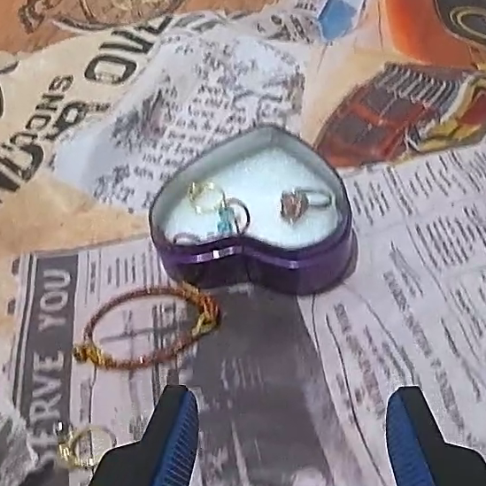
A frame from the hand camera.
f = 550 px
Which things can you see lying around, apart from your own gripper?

I can see an open heart-shaped box, several rings and a braided band on a printed surface.

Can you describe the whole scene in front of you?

An open purple heart-shaped box with a pale lining sits on a surface covered in newspaper-style print, with a few rings inside it. A reddish and yellow braided band lies in front of the box, and another ring is near the lower left. My two black and blue gripper fingers reach in from the bottom edge.

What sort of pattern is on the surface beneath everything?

Newspaper-style text and pictures

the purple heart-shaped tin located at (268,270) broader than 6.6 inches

No.

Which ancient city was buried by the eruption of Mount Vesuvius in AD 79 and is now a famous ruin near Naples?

Pompeii was buried by the eruption of Mount Vesuvius in AD 79.

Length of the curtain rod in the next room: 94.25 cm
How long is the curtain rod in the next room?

The curtain rod in the next room is 94.25 cm long.

